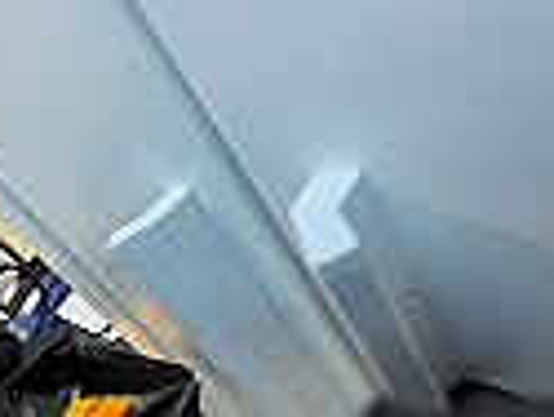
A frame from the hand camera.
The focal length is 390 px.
Question: Say which is more distant from the camera: the spot at (250, 241) or the spot at (445, 232).
Answer: spot at (250, 241)

Question: The spot at (121, 153) is how far from the camera in metres? Round it. Digits only.
Answer: 0.15

Question: Tell me the distance from the camera to the spot at (250, 348). Report lengths in metres. Round it. Digits only.
Answer: 0.15

Question: How much farther from the camera is the spot at (50, 224) than the spot at (383, 255) in metres? Round it. Digits only.
Answer: 0.21

Question: Depth reading at the spot at (361, 281) in metres? Round it. Digits only.
Answer: 0.08

Question: Quick check: how far is the spot at (250, 348) from the spot at (361, 281) in metres? Round it. Digits only.
Answer: 0.09

